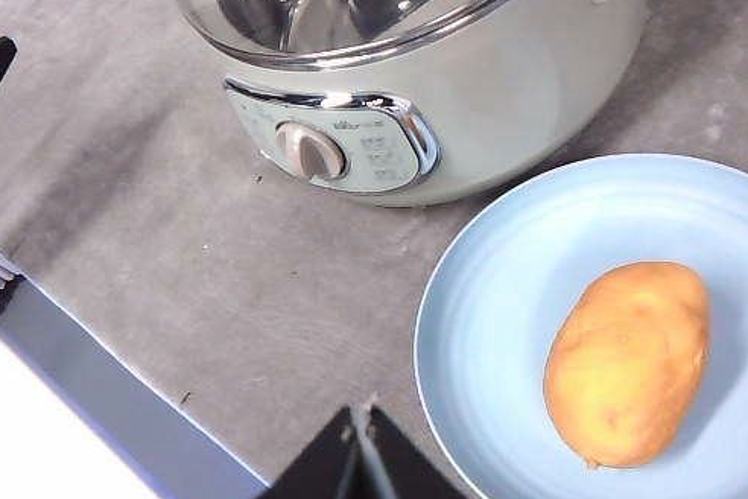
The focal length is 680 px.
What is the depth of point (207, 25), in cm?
35.3
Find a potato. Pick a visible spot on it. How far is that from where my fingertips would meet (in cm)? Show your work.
Where the fingertips would meet: pixel (359, 423), depth ≈ 13.4 cm
Potato: pixel (627, 361), depth ≈ 27.7 cm
Ahead = object depth - fingertip depth = 27.7 - 13.4 = 14.3 cm
Right of the fingertips ≈ 10.8 cm
Down from the fingertips ≈ 0.2 cm
Straight-line distance = √(ahead² + right² + down²) = √(14.3² + 10.8² + 0.2²) = 17.9 cm
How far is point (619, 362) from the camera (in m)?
0.28
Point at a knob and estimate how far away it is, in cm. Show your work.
Position in the image: (312, 155)
Edges: (278, 140), (345, 170)
Apparent size = √((345 - 278)² + (170 - 140)²) = 73 px
Physical size ≈ 3.8 cm
Distance = focal length · physical size / apparent size = 680 · 3.8 / 73 = 35.4 cm
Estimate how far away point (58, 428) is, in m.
0.45
